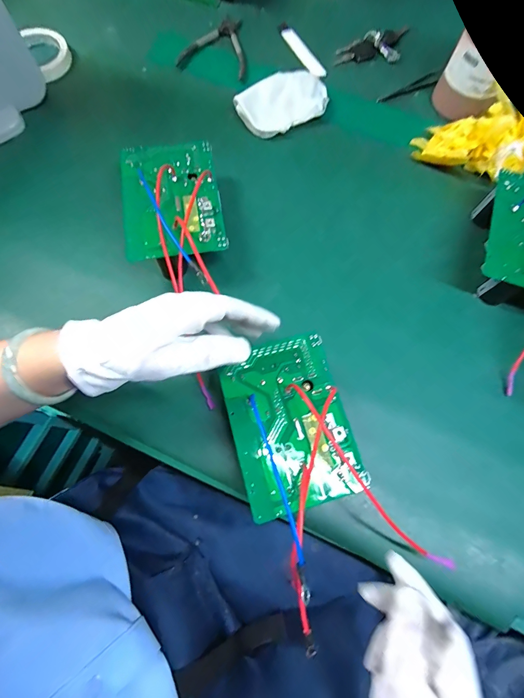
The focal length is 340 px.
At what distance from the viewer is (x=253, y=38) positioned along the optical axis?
55.3cm

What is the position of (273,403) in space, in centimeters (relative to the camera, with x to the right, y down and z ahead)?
(1.1, 5.3, 33.1)

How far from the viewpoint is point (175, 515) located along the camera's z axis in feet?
1.391

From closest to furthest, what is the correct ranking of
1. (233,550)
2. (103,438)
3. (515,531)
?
(515,531) → (233,550) → (103,438)

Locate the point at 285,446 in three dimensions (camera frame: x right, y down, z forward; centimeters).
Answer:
(2.2, 9.2, 32.1)

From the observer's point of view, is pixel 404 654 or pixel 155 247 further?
pixel 155 247

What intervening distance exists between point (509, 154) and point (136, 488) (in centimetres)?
64.7

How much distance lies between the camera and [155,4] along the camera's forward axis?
0.588 metres

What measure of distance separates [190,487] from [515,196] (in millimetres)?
555

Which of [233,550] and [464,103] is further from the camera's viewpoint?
[464,103]

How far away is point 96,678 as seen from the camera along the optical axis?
23.6cm

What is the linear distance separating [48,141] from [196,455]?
0.491m

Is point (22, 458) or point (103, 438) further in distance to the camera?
point (103, 438)

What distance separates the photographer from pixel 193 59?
53.3cm

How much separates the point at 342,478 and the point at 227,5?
76.5 cm

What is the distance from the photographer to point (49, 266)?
455 millimetres

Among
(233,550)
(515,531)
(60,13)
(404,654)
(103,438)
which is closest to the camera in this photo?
(404,654)

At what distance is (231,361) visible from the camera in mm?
273

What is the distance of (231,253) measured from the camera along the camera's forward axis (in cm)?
42.7

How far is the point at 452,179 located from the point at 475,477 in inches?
15.68

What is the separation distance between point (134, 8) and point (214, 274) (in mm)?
554

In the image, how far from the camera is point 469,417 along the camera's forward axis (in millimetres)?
396

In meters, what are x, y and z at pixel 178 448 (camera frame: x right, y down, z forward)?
(-0.092, 0.111, 0.379)
